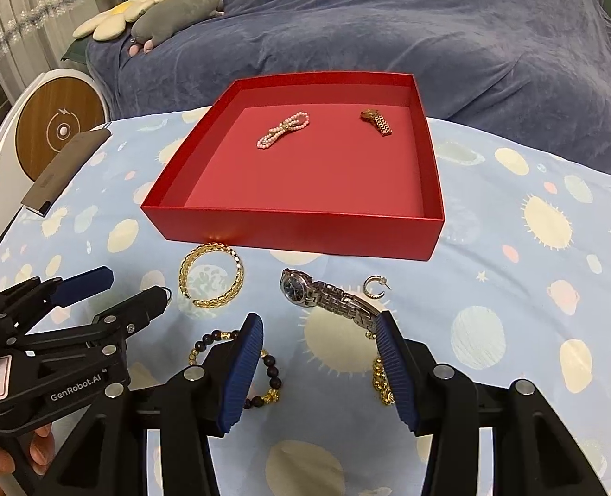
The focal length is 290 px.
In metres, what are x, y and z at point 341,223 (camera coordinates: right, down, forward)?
(0.024, -0.016, 0.186)

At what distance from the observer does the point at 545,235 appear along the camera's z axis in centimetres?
20.1

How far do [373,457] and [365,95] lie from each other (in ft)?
1.246

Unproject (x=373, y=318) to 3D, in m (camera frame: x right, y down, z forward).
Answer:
(0.046, 0.048, 0.184)

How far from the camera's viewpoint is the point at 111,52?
0.768 m

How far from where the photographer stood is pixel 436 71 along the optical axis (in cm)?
55.7

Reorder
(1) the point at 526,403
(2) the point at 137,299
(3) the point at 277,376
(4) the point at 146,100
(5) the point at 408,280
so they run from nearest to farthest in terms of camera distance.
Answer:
(1) the point at 526,403, (2) the point at 137,299, (3) the point at 277,376, (5) the point at 408,280, (4) the point at 146,100

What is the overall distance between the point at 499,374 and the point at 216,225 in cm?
23.8

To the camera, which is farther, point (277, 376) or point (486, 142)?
point (486, 142)

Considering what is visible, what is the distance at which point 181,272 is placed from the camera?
0.227 m

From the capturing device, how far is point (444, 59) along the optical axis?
1.743 feet

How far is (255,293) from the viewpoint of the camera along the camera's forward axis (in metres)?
0.214

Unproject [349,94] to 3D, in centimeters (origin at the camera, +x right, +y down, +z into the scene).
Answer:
(5.6, -20.0, 33.0)

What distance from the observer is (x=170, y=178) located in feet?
0.820

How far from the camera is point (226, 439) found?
155 mm

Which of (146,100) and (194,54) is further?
(146,100)

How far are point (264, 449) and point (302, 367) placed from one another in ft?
0.209

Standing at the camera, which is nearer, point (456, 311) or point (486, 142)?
point (456, 311)

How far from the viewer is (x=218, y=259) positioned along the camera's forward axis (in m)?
0.235

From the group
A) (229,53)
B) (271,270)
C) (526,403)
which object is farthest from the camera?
(229,53)

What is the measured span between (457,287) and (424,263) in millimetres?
32

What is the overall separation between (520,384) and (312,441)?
0.135 metres

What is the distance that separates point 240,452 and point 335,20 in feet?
3.027
